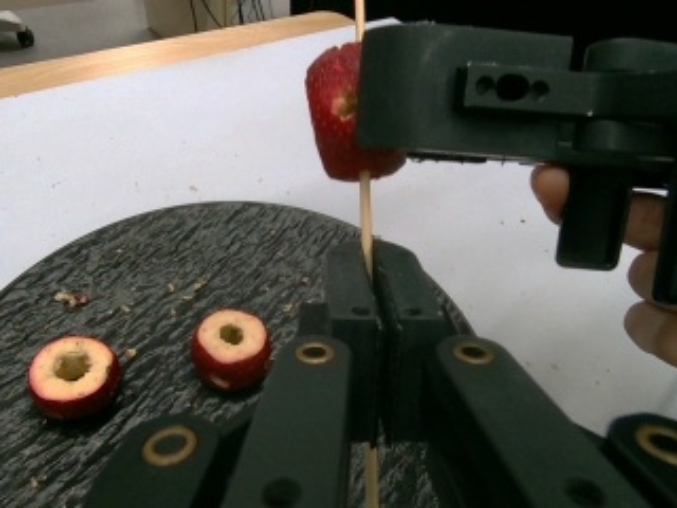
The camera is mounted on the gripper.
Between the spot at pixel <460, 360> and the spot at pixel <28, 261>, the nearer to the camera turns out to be the spot at pixel <460, 360>.
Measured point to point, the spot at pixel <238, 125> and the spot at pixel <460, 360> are 30.1 centimeters apart.
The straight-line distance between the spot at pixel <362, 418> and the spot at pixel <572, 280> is 22.9 centimeters.
